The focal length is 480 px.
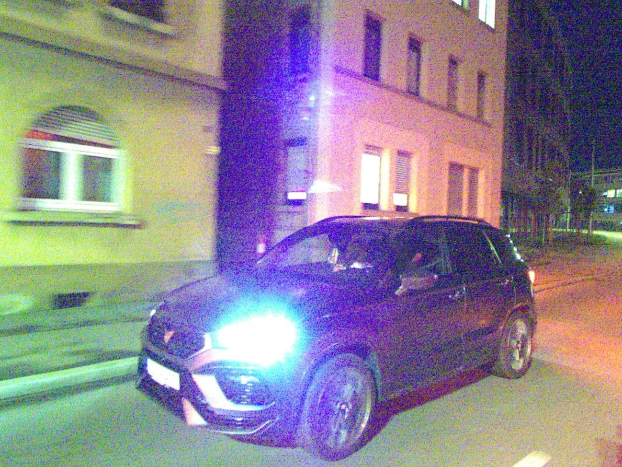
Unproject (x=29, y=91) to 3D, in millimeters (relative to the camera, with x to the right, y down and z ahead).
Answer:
(-3948, -1906, 6436)

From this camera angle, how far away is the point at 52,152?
7.21m

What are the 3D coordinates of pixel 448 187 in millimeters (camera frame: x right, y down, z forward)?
(4134, -1333, 14561)

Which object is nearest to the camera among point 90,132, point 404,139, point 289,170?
point 90,132

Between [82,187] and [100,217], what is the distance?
0.80 metres

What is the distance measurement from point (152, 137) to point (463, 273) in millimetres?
5578

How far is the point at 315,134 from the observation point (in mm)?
10937

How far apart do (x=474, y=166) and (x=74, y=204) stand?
12.9 meters

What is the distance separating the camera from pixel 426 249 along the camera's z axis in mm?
4609

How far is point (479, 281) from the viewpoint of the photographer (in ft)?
14.3

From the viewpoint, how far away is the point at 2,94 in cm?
620

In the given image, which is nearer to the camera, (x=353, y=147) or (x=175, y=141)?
(x=175, y=141)

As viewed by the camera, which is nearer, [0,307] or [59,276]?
[0,307]

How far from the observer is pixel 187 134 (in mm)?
8232

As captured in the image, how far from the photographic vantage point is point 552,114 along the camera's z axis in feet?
126

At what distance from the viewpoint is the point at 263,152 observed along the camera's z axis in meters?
12.4

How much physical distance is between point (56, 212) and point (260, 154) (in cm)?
637

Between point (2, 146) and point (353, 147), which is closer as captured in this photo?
point (2, 146)

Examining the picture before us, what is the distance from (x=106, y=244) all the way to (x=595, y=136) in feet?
182

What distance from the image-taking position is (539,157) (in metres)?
35.8

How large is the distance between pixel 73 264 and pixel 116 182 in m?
1.50

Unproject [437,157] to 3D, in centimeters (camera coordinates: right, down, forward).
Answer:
(366, -213, 1398)

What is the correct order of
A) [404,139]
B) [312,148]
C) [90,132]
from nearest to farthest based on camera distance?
[90,132], [312,148], [404,139]
